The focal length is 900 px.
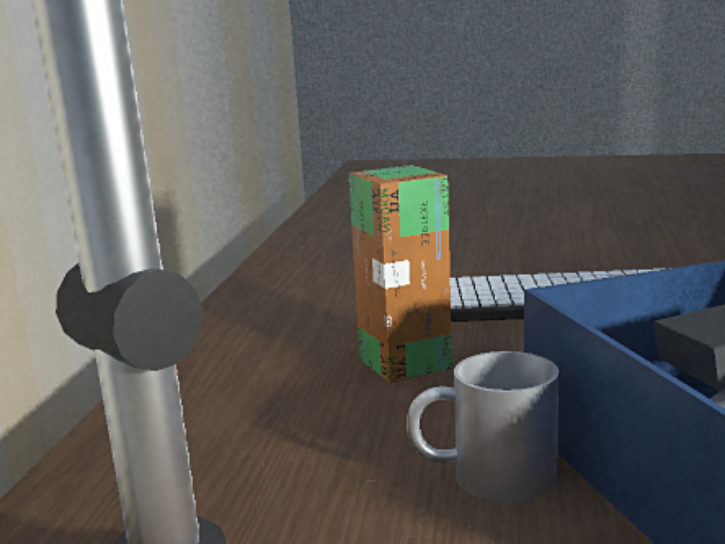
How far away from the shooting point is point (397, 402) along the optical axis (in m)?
0.818

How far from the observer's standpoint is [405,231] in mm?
829

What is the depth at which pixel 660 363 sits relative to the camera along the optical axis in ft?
2.563

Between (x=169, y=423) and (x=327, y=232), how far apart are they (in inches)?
37.70

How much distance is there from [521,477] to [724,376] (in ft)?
0.516

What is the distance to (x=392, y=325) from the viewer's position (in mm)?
847

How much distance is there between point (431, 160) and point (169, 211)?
0.878 meters

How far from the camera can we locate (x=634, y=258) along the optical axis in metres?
1.227

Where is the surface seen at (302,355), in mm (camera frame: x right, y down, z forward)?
(-62, 88, 946)

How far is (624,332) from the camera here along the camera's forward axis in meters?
0.762

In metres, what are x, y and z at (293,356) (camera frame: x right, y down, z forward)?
(-0.072, 0.089, 0.943)

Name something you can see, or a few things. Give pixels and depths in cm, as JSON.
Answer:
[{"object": "mug", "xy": [498, 425], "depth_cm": 62.3}]

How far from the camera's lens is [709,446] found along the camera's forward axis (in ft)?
1.661

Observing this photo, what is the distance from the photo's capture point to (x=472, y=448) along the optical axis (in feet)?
2.101
